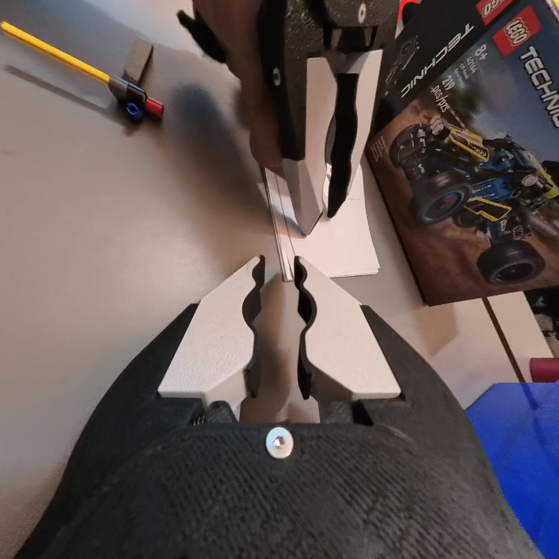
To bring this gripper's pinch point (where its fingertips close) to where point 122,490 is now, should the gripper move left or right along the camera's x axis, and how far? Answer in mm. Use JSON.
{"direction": "left", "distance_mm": 29}

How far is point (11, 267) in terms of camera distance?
0.319 ft

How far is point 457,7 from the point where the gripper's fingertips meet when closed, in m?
0.246

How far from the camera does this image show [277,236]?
0.565ft

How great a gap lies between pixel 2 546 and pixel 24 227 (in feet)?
0.381

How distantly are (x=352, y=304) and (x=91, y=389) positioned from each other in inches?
4.54

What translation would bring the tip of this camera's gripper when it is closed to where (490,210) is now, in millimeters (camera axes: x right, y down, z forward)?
(169, -41, 36)

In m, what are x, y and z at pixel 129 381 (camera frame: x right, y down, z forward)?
(-0.042, 0.028, 0.066)

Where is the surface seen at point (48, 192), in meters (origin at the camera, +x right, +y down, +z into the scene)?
(-0.109, -0.041, 0.110)

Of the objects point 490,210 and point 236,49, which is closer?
point 236,49

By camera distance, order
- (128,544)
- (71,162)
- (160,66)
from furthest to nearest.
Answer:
(160,66) > (71,162) > (128,544)

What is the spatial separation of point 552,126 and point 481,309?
230 mm

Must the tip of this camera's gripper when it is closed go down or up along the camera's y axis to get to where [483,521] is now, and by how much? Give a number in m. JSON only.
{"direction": "down", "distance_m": 0.056}

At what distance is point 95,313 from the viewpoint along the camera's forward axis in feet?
0.353

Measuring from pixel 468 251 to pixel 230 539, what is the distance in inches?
9.83

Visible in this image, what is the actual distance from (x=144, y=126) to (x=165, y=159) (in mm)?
23

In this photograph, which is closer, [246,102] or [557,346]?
[246,102]

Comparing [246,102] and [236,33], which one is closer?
[236,33]

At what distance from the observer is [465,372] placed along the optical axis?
0.252 m

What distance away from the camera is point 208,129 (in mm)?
166

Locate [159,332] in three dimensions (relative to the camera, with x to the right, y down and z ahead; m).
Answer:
(-0.061, 0.027, 0.118)

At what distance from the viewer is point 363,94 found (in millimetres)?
138

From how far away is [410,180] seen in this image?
23.2 cm

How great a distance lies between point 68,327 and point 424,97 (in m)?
0.309

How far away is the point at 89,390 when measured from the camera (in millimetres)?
100

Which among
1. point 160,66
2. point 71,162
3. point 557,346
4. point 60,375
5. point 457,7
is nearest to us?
point 60,375

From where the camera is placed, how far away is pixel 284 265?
0.550 ft
